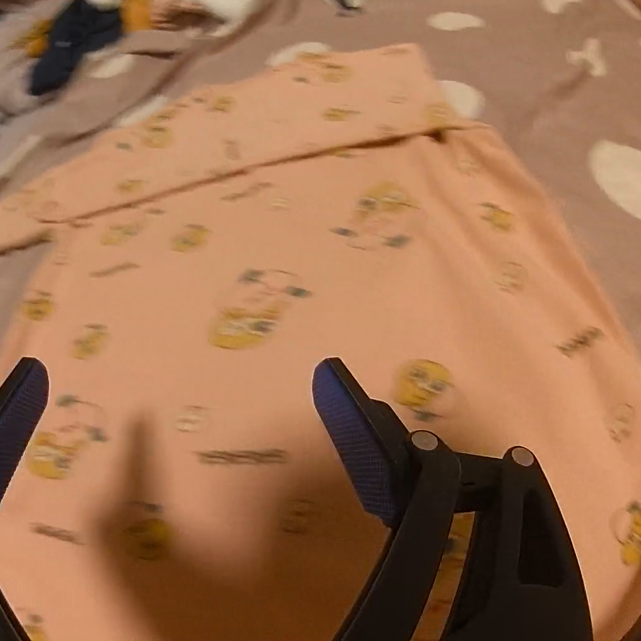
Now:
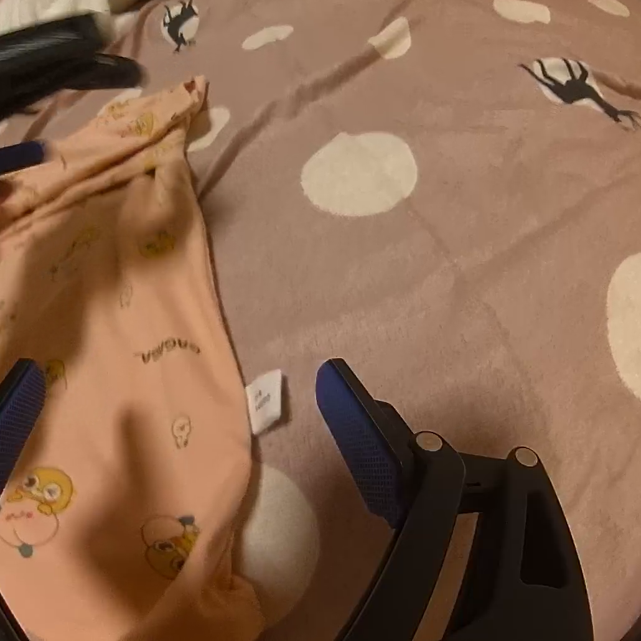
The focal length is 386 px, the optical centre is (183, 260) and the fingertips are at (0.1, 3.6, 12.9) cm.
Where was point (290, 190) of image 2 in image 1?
[593, 185]
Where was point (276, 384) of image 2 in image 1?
out of view
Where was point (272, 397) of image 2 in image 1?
out of view
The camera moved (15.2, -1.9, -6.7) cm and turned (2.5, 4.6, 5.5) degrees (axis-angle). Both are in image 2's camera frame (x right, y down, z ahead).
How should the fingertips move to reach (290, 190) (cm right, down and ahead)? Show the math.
In image 1: (593, 185)
Lens distortion: too large to triangulate
Depth by eye ≈ 19.9 cm
Right of the camera ≈ 5.8 cm
Down from the camera ≈ -3.8 cm
From the fingertips = (right, down, depth) - fingertips = (5.8, -3.8, 19.9) - (0.1, 3.6, 12.9) = (5.7, -7.4, 7.0) cm
Between the fingers? no
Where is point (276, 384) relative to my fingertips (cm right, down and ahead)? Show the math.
In image 1: out of view, so can't triangulate
Depth by eye ≈ 12.5 cm
Right of the camera ≈ 3.2 cm
Down from the camera ≈ 4.3 cm
From the fingertips = (right, down, depth) - fingertips = (3.2, 4.3, 12.5) - (0.1, 3.6, 12.9) = (3.1, 0.7, -0.4) cm
Between the fingers? maybe
